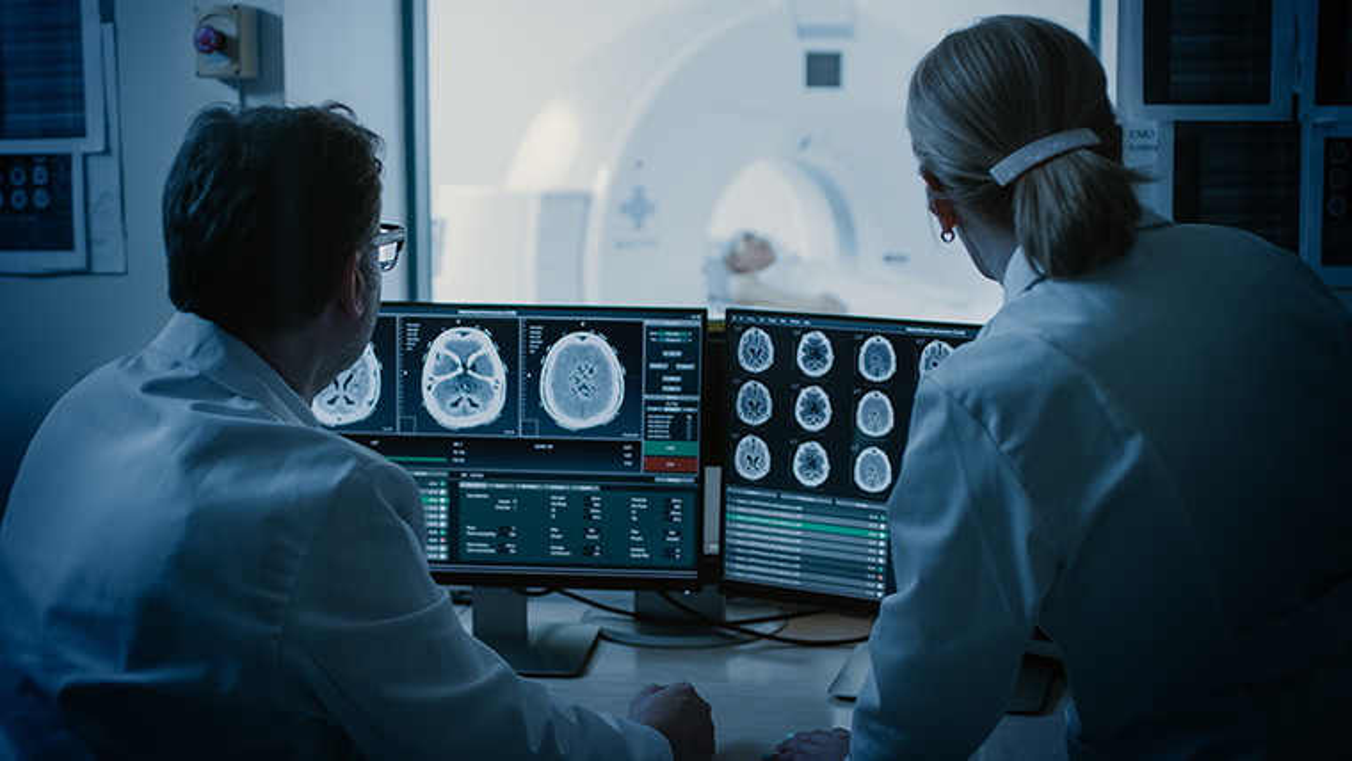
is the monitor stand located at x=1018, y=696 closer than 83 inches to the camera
Yes
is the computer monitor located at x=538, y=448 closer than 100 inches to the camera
Yes
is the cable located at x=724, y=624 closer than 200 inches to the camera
Yes
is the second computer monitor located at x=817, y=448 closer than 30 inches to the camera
No
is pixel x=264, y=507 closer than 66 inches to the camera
Yes
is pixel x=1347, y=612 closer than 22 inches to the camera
No
